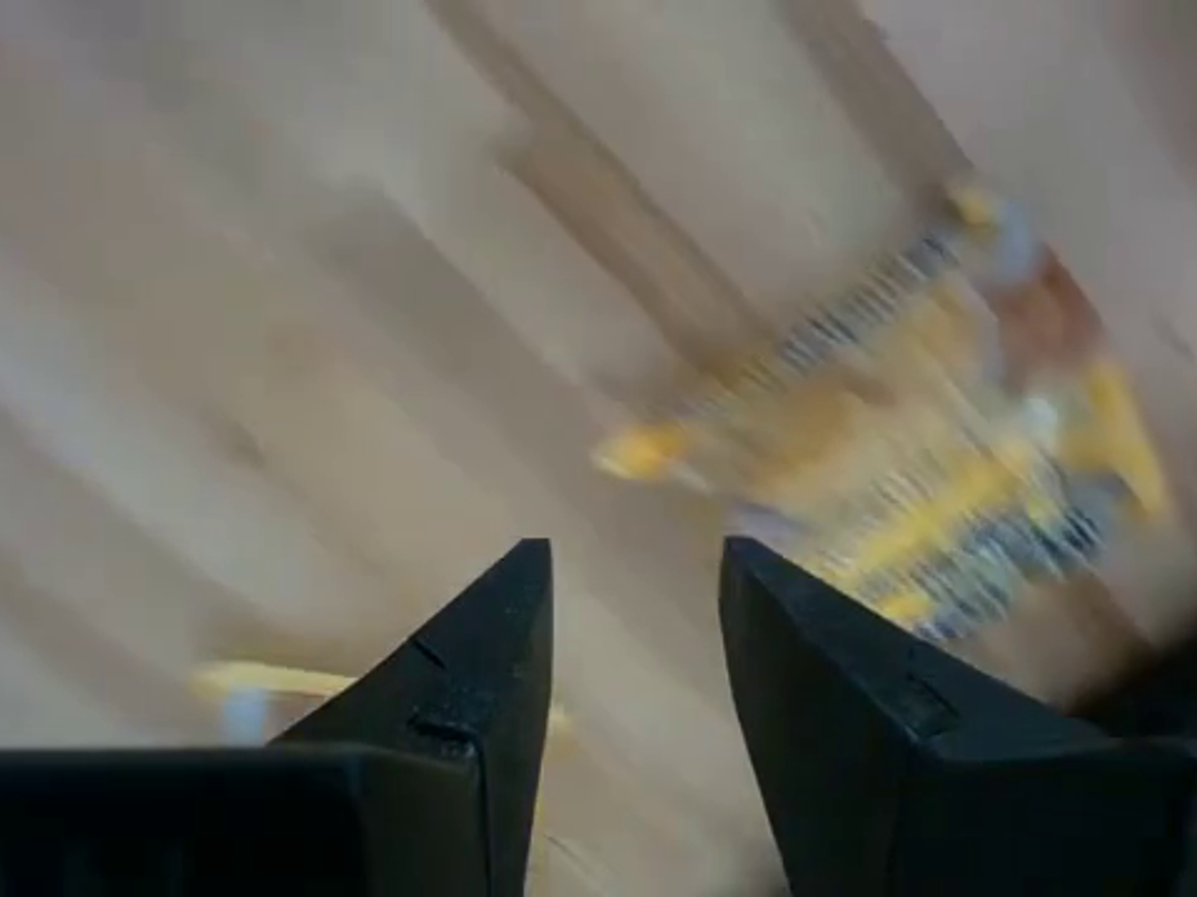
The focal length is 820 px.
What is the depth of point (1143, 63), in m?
0.224
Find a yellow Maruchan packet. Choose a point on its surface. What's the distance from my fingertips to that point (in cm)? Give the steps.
Where the fingertips would meet: pixel (651, 585), depth: about 10.9 cm
Yellow Maruchan packet: pixel (918, 444), depth: about 22.3 cm
Forward = object depth - fingertip depth = 22.3 - 10.9 = 11.4 cm
Right of the fingertips: about 8.5 cm
Down from the fingertips: about -1.9 cm
Straight-line distance = sqrt(forward^2 + right^2 + down^2) = sqrt(11.4^2 + 8.5^2 + (-1.9)^2) = 14.3 cm
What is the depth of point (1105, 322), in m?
0.249
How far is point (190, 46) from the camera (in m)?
0.220
